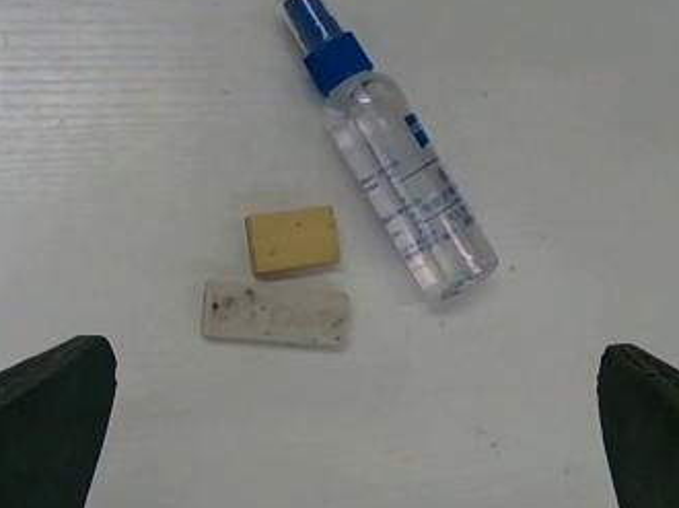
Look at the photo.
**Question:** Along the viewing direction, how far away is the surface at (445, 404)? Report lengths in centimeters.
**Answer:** 32.2 centimeters

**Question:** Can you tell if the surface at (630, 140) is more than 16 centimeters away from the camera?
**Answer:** Yes

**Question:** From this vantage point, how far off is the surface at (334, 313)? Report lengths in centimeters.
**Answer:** 30.4 centimeters

